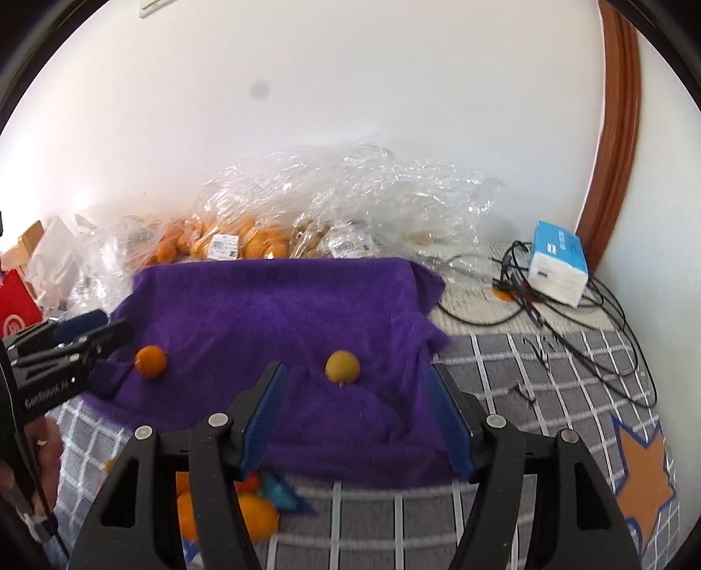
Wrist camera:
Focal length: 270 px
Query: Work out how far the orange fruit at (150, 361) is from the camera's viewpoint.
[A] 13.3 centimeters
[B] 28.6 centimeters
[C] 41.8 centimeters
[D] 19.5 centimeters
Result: D
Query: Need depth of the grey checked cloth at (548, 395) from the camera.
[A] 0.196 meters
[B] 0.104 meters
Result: A
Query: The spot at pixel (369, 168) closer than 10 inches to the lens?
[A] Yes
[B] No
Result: B
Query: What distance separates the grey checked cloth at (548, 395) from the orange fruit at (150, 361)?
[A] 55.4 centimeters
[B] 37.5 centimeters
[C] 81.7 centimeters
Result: B
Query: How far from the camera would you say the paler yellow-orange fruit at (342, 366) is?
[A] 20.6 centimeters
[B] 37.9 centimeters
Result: A
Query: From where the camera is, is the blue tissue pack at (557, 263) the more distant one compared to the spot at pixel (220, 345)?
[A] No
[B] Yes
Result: B
